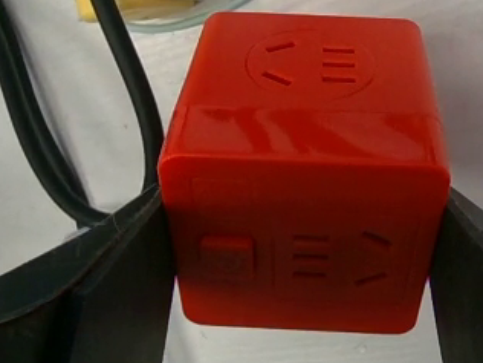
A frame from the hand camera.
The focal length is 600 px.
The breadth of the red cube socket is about 55 mm.
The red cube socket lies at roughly 116 mm from the camera.
